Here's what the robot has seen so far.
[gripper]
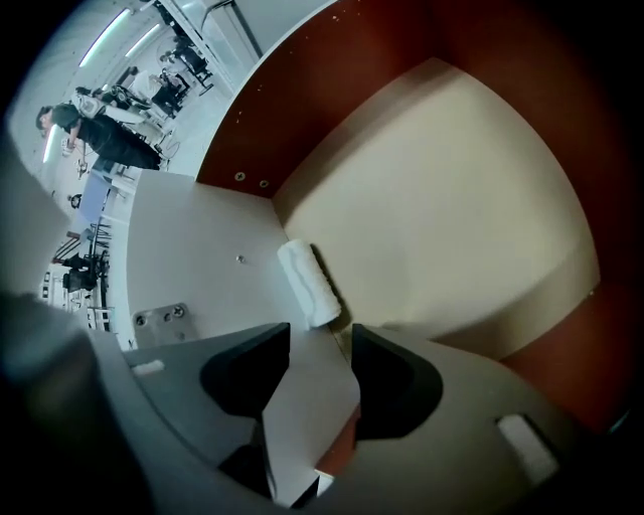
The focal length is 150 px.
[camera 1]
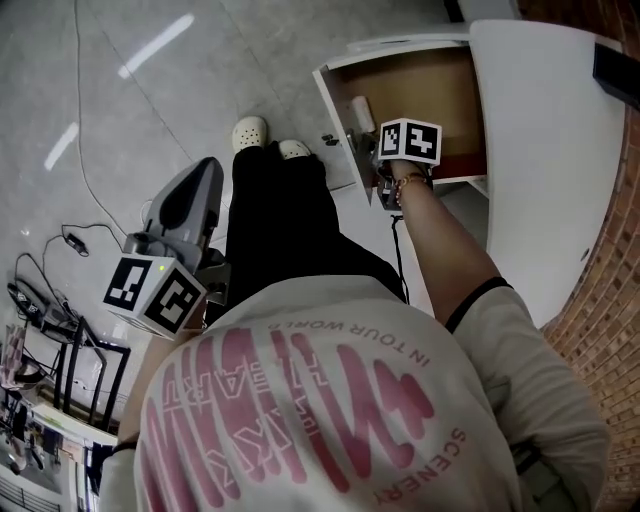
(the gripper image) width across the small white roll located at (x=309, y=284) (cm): 3
